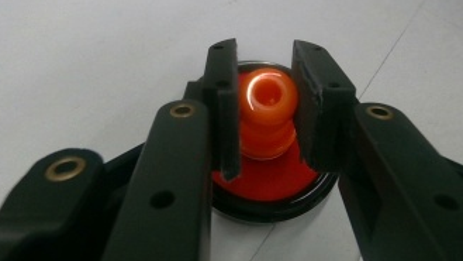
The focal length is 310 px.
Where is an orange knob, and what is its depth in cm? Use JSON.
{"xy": [266, 86], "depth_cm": 10.1}
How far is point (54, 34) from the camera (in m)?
0.15
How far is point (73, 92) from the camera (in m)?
0.13
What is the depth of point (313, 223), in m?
0.12
